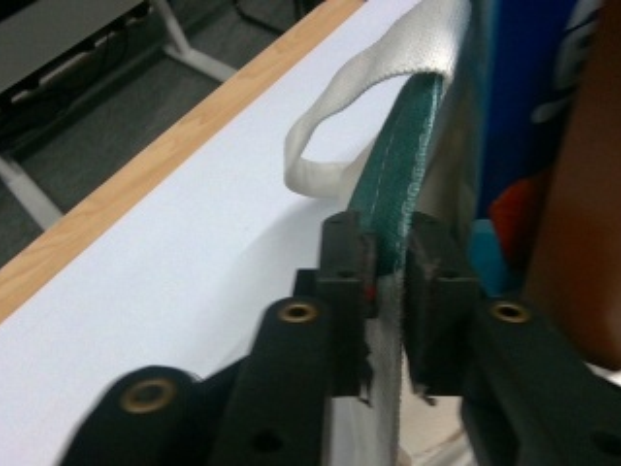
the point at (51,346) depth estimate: 11.3 in
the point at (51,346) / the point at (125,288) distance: 2.2 in
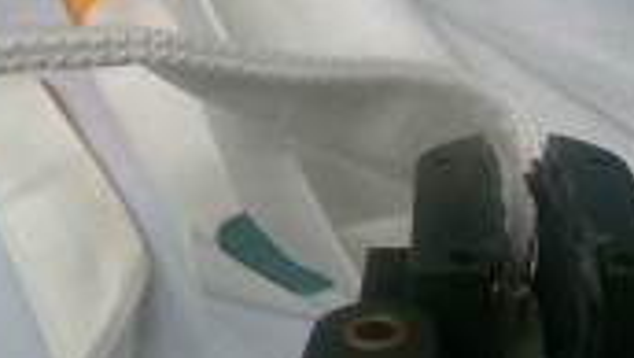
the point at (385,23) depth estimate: 5.1 in
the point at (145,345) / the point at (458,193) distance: 3.2 in
